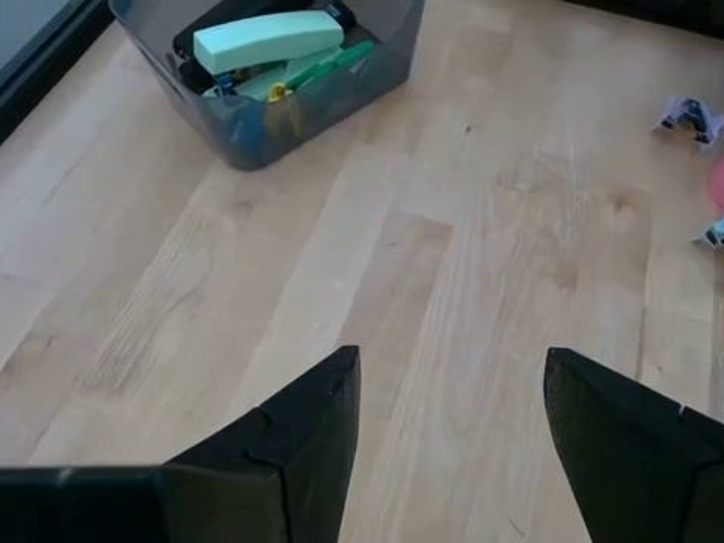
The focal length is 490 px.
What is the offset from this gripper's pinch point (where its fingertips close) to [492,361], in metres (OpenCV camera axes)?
(0.063, 0.036, 0.194)

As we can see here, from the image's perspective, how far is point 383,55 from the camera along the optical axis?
1.224ft

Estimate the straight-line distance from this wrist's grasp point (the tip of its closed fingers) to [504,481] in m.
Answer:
0.200

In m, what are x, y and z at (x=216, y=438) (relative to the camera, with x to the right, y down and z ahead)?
(-0.020, 0.023, 0.068)

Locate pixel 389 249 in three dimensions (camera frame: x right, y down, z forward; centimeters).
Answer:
(2.0, -1.5, 34.1)

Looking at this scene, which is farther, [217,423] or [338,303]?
[338,303]

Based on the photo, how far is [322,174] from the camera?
1.222 feet

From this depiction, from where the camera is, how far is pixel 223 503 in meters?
0.046

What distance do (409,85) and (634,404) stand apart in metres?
0.383

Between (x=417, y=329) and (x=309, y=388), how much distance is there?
23.4 cm

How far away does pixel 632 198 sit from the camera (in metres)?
0.353

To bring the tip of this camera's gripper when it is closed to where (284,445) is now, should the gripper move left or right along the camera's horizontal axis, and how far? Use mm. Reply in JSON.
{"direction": "left", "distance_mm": 30}

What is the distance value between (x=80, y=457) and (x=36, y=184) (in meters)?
0.206

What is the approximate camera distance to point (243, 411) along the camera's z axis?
29.6 centimetres

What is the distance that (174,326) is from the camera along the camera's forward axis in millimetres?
322

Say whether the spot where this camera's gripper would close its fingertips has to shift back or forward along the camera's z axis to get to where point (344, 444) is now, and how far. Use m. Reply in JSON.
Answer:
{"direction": "back", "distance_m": 0.018}

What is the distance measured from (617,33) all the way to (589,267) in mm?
256

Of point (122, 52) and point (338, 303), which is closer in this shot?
point (338, 303)

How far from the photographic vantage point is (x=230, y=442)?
6.6 centimetres

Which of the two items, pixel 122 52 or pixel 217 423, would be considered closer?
pixel 217 423

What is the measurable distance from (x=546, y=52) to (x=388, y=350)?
12.26 inches

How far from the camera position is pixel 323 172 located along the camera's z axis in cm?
37.3

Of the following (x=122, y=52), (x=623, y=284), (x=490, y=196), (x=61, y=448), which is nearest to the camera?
(x=61, y=448)

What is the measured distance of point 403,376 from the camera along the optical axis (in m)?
0.301

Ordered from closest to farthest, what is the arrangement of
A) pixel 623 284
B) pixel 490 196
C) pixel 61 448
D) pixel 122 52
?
pixel 61 448
pixel 623 284
pixel 490 196
pixel 122 52

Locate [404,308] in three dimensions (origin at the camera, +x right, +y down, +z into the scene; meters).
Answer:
(0.029, 0.024, 0.321)

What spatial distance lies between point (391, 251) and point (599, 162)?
0.183 meters
